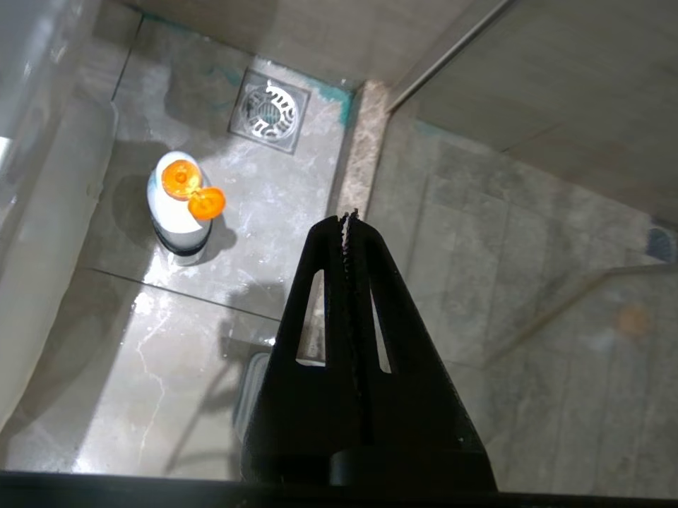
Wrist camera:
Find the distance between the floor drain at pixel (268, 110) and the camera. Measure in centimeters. I'd say 67.8 cm.
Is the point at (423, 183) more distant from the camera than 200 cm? nope
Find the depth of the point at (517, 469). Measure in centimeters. I'd estimate 71.9 cm.
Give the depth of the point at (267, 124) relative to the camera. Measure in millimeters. Estimated at 674 mm.
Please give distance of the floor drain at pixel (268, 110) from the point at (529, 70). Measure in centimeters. They're about 35.1 cm apart.
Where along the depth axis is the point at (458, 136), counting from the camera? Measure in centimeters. That's 75.9 cm.
